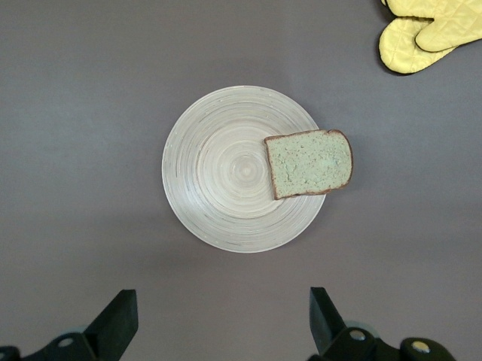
- Is the bread still farther away than 180 mm along the line the tool tip is pointing?
- yes
- Lateral offset direction of the plate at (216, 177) relative to the TCP: left or right?
- left
- Tell me whether the bread sits left of the fingers.
- no
- Going 200 mm along the direction the fingers point: short of the plate still?
- yes
